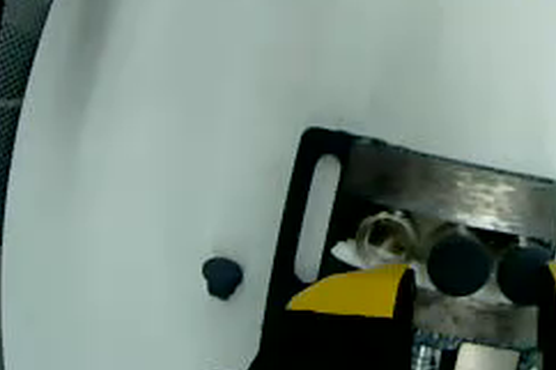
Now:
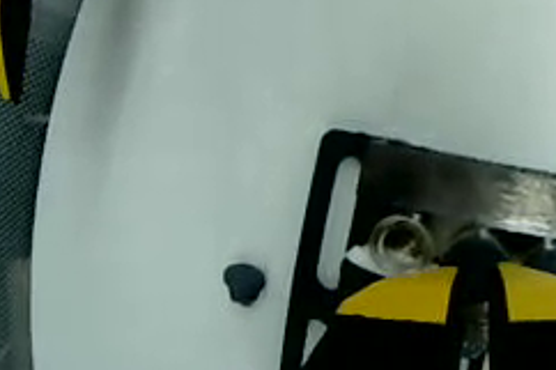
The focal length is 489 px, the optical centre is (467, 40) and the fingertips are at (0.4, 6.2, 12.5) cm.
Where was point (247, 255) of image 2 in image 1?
[225, 249]
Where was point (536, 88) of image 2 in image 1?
[511, 91]
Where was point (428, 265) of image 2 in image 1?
[403, 261]
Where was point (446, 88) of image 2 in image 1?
[426, 87]
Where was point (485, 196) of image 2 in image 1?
[464, 196]
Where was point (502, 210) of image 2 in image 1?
[479, 209]
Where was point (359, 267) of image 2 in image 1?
[344, 263]
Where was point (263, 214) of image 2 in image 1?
[239, 209]
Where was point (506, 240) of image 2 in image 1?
[485, 237]
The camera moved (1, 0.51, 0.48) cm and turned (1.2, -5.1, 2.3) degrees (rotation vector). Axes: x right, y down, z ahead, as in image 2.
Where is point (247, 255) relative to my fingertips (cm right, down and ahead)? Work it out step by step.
Match in image 1: (225, 249)
Lens distortion: too large to triangulate
Depth by eye ≈ 18.7 cm
Right of the camera ≈ -9.8 cm
Down from the camera ≈ 9.6 cm
Offset = (right, down, depth) - fingertips = (-9.8, 9.6, 18.7) - (0.4, 6.2, 12.5) = (-10.2, 3.4, 6.2) cm
Would closing now pinch that exact spot? no
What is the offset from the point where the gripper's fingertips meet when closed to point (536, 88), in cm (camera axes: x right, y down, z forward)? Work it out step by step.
Match in image 1: (511, 91)
Lens distortion: small
Corrected for the turn = (511, 91) rotated by (-1.2, 5.1, -2.3) degrees = (558, 99)
Parallax in x = 558 - 536 = 22 px
Pixels from centre = 558 - 467 = 91 px
Depth = (focal length * move right - pixels from centre * move ahead) / parallax = (489 * 1 - 91 * 0.48) / 22 = (489 - 43.68) / 22 = 445.32 / 22 = 20.2 cm
Right of the camera = (x - centre x) * depth / focal length = (536 - 467) * 20.2 / 489 = 2.9 cm
Down from the camera = (y - centre y) * depth / focal length = (88 - 40) * 20.2 / 489 = 2.0 cm
Offset = (right, down, depth) - fingertips = (2.9, 2.0, 20.2) - (0.4, 6.2, 12.5) = (2.5, -4.2, 7.7) cm
Would closing now pinch that exact spot? no
